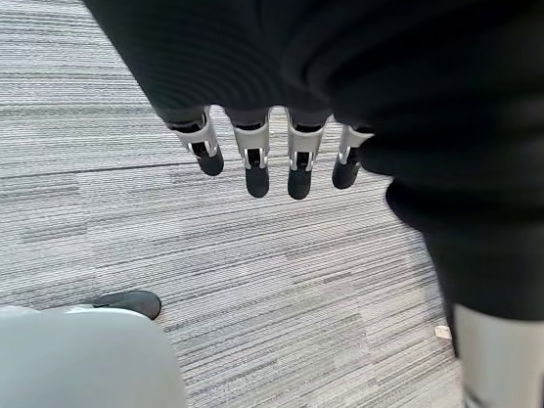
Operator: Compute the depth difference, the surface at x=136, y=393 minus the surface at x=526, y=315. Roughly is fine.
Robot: Taking the surface at x=526, y=315 as the reference, the surface at x=136, y=393 is farther away by 12 centimetres.
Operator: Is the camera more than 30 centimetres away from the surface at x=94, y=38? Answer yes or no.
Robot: Yes.
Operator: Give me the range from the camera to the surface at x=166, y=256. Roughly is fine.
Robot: The surface at x=166, y=256 lies at roughly 53 centimetres from the camera.
